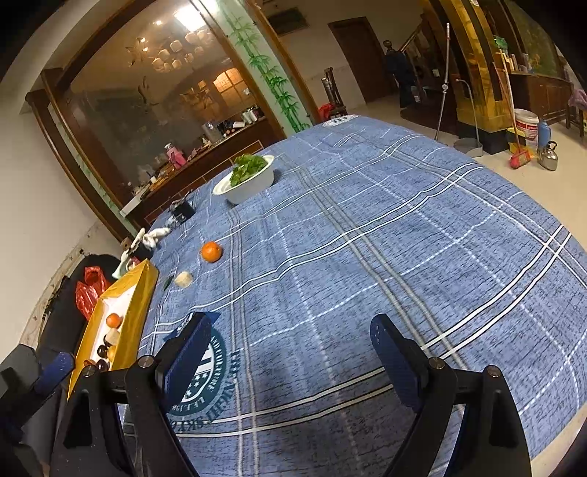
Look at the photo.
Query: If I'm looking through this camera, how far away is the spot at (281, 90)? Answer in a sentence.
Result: From where the picture was taken, the spot at (281, 90) is about 44.9 inches away.
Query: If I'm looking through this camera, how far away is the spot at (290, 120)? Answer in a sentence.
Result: From where the picture was taken, the spot at (290, 120) is about 50.4 inches away.
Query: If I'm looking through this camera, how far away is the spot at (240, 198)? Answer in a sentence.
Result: From where the picture was taken, the spot at (240, 198) is about 17.4 inches away.
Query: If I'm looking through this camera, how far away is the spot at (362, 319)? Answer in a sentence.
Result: From where the picture was taken, the spot at (362, 319) is about 6.7 inches away.
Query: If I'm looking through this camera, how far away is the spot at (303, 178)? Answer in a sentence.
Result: From where the picture was taken, the spot at (303, 178) is about 16.3 inches away.
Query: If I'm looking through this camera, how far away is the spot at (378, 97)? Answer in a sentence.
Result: From where the picture was taken, the spot at (378, 97) is about 146.5 inches away.
